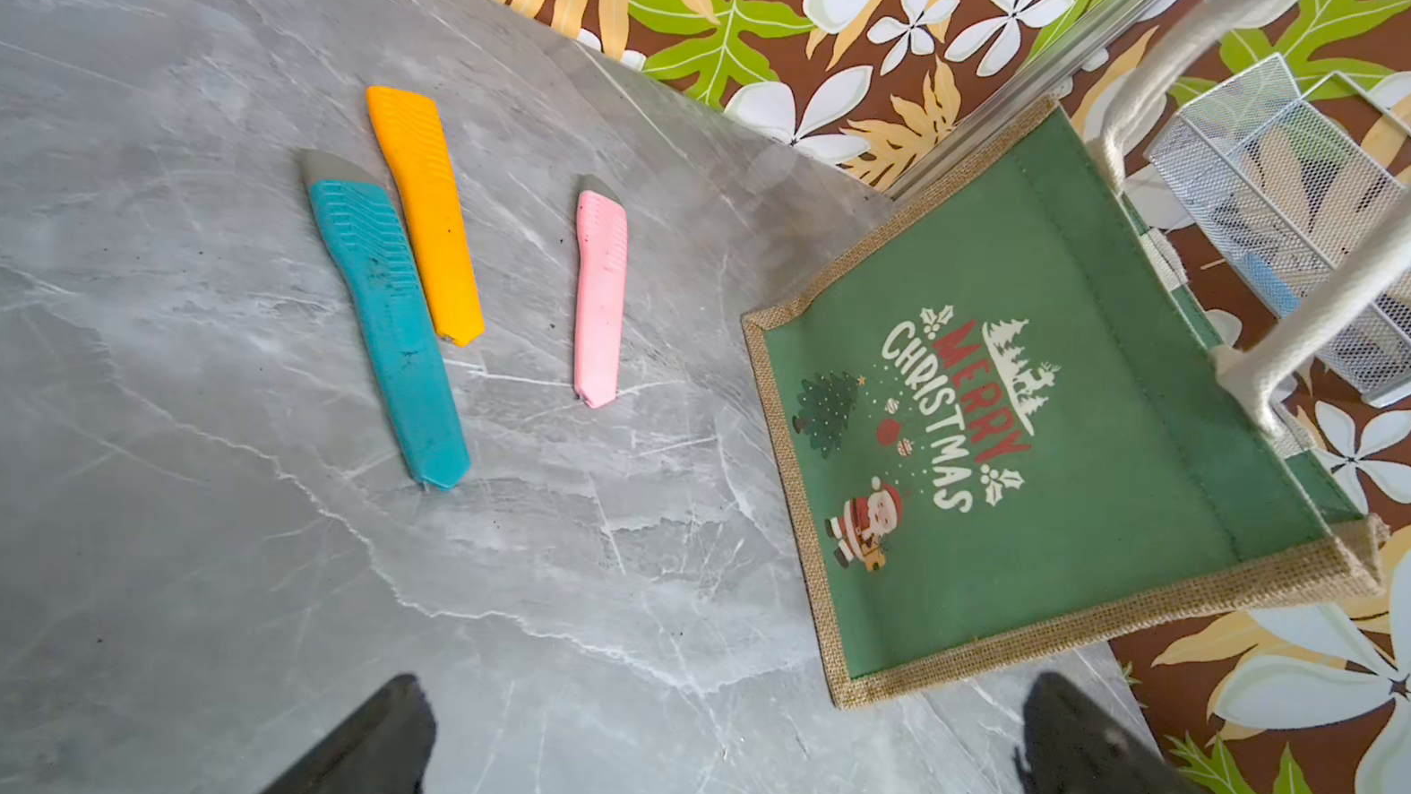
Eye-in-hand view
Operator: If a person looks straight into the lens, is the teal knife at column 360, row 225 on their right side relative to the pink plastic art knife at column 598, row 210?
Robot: Yes
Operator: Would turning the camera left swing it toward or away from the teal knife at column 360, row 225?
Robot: Toward
